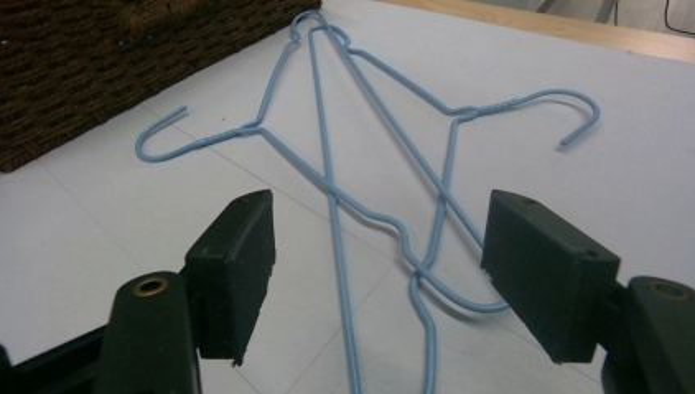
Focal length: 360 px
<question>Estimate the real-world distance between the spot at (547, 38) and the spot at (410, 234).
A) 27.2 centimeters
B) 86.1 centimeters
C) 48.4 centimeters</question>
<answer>A</answer>
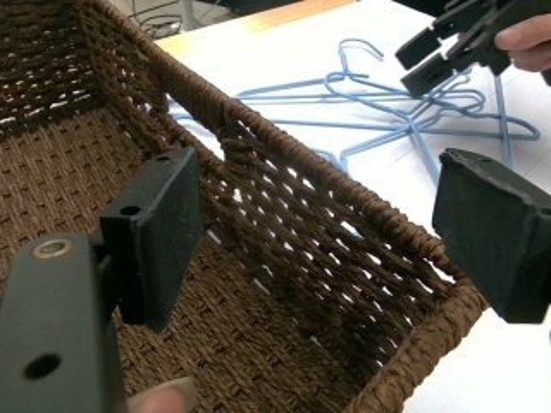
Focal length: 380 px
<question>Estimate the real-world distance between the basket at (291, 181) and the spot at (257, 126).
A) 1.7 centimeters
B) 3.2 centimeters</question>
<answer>B</answer>
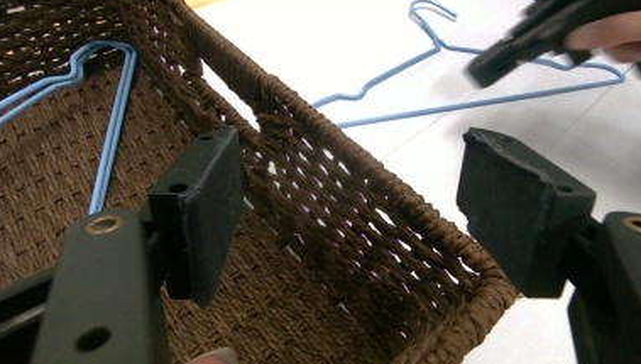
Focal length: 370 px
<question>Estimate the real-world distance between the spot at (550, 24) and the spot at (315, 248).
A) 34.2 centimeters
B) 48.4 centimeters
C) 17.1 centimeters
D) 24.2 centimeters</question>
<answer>D</answer>
